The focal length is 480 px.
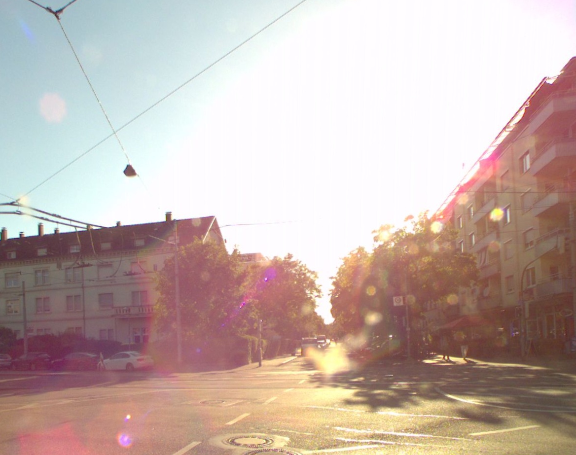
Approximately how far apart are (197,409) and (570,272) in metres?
32.2

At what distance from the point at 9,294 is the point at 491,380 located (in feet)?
192

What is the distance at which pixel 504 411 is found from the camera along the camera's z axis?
9478 mm

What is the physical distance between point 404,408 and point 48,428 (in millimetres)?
7090

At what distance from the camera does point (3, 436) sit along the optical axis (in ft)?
21.8

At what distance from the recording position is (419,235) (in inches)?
1460

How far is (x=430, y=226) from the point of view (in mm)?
36570

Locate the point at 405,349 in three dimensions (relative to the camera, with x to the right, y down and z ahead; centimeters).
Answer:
(801, 848, 3402)

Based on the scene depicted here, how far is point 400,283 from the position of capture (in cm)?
3500

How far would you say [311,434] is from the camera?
708 cm

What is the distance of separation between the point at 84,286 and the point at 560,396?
53995 mm

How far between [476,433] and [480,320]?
36603mm

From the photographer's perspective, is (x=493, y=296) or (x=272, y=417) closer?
(x=272, y=417)

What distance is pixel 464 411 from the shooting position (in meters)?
9.38

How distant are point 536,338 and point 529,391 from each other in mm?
23544

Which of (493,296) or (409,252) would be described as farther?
(493,296)

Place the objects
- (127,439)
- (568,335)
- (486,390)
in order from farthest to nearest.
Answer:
(568,335) → (486,390) → (127,439)

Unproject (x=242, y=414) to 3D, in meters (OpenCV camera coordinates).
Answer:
(-0.92, 3.67, 9.10)

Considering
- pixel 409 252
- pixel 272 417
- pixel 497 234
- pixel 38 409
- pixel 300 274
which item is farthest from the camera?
pixel 300 274

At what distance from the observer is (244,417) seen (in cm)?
861

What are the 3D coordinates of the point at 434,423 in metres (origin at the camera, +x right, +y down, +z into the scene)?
(2.54, 3.38, 8.38)

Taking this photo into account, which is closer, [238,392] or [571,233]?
[238,392]

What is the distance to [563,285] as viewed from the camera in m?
31.6
